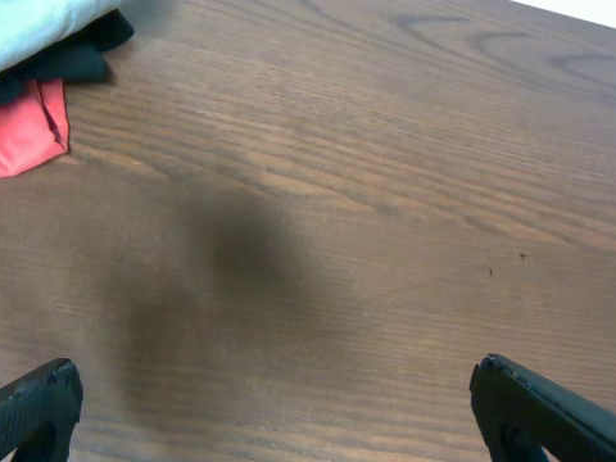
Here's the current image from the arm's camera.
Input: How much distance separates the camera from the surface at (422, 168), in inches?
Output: About 14.4in
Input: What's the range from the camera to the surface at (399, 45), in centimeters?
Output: About 43.6cm
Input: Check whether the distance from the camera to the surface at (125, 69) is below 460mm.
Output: Yes
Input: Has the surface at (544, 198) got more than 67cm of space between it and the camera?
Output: No
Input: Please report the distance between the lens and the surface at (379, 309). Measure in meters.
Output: About 0.295m
